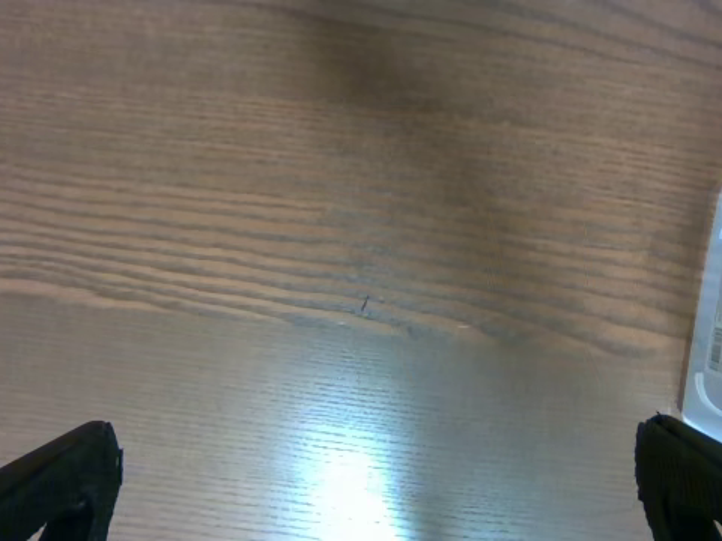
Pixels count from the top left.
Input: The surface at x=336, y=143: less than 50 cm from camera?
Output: yep
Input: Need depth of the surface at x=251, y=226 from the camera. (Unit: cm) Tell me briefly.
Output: About 32.0 cm from the camera.
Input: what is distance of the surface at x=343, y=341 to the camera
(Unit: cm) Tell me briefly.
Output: 32.1 cm from the camera.
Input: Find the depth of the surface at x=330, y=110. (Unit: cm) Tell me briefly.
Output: 31.4 cm.
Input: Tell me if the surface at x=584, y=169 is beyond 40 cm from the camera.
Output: nope
